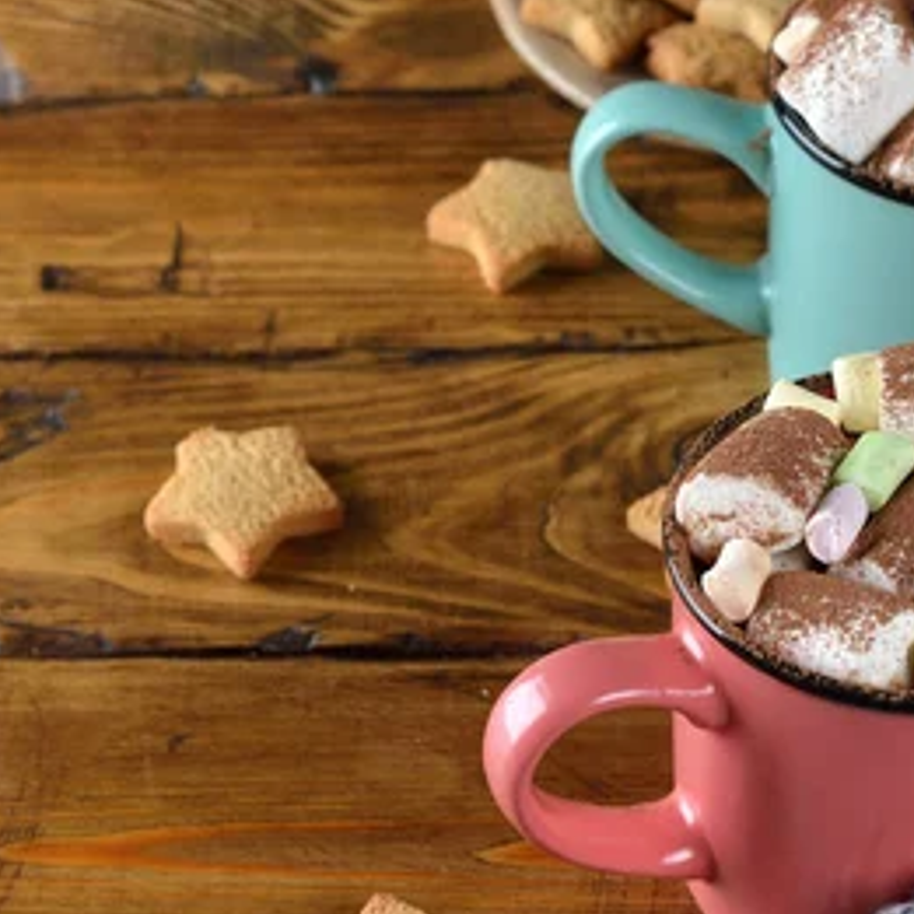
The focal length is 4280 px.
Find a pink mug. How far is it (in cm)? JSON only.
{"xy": [807, 765], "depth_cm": 75.9}
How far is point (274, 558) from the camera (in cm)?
88.8
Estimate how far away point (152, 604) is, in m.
0.88
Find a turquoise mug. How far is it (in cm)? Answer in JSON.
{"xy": [894, 243], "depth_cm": 84.5}
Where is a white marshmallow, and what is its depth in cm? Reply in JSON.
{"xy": [859, 75], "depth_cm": 83.5}
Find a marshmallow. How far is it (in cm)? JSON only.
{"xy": [838, 628], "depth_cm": 74.3}
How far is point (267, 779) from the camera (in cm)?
84.0
